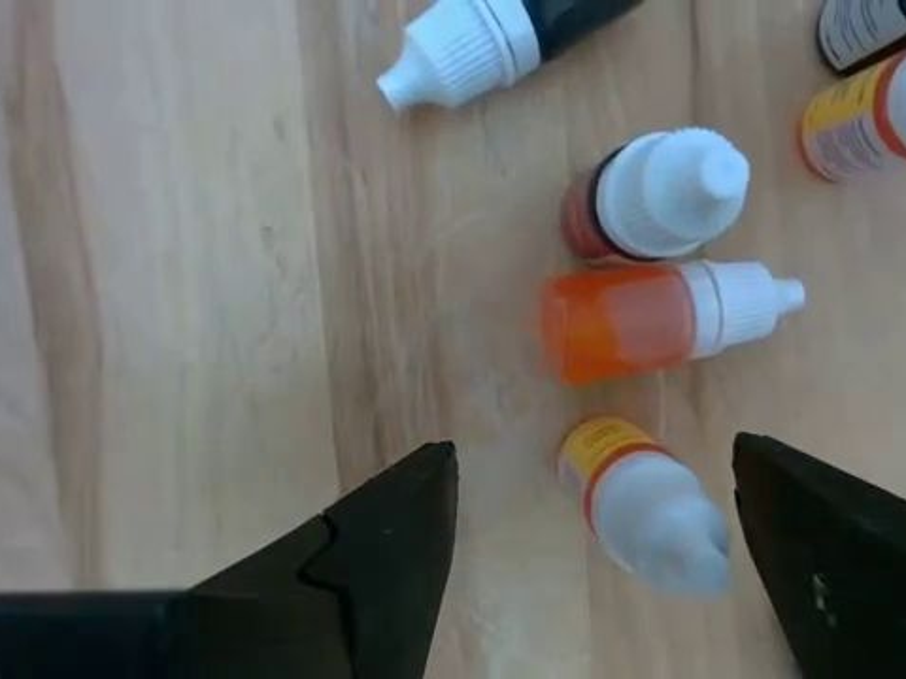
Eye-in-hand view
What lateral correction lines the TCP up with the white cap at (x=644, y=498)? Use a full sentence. To be in line with the white cap at (x=644, y=498), the fingertips should slide 5 millimeters to the right.
